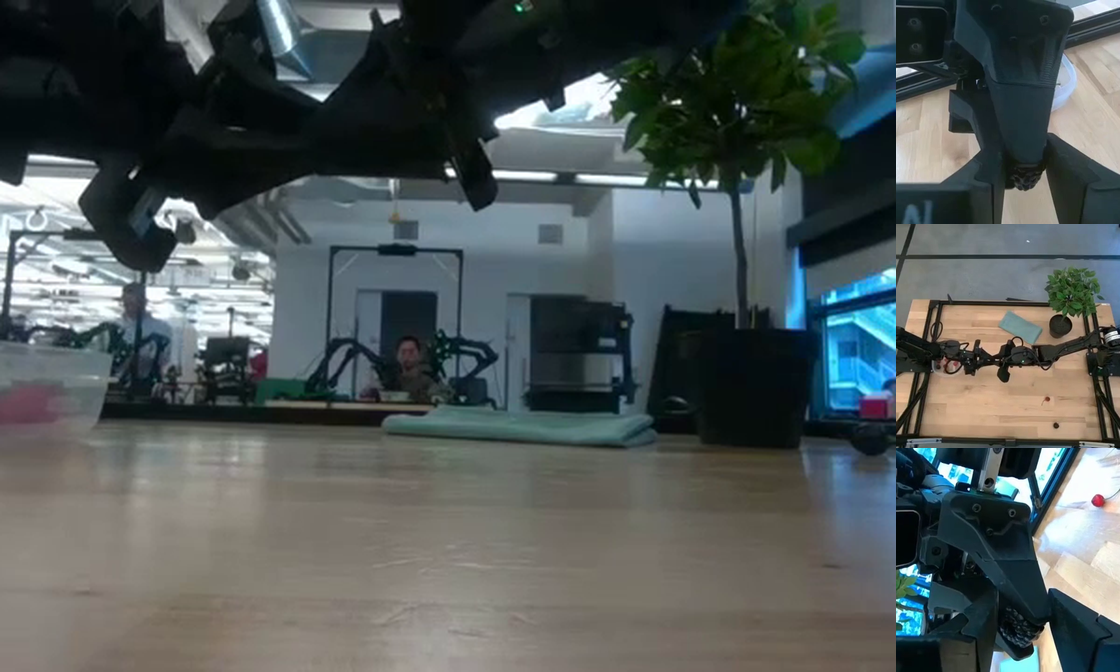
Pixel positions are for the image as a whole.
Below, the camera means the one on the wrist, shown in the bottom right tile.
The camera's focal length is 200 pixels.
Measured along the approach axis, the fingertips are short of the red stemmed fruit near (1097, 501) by 29.1 centimeters.
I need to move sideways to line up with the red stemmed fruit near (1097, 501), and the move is 15.9 centimeters to the right.
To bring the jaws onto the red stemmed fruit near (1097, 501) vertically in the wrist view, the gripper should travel 3.5 centimeters up.
